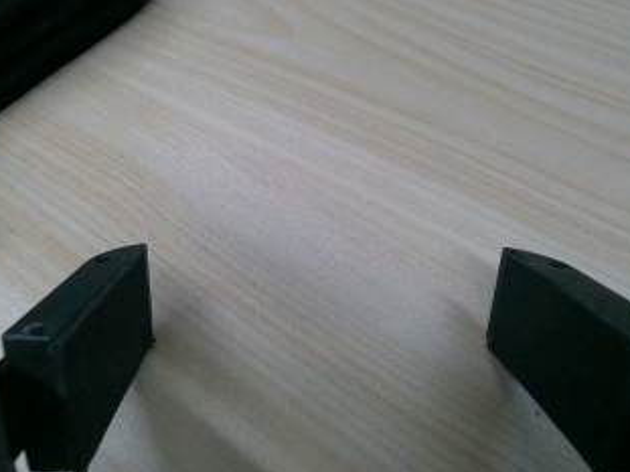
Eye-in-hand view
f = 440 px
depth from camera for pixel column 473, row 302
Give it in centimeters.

10.8 cm

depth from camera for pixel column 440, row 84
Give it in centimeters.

14.7 cm

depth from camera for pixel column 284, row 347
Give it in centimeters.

9.8 cm

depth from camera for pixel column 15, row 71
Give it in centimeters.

13.4 cm

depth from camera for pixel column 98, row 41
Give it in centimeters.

14.7 cm

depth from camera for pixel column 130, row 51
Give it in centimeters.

14.5 cm

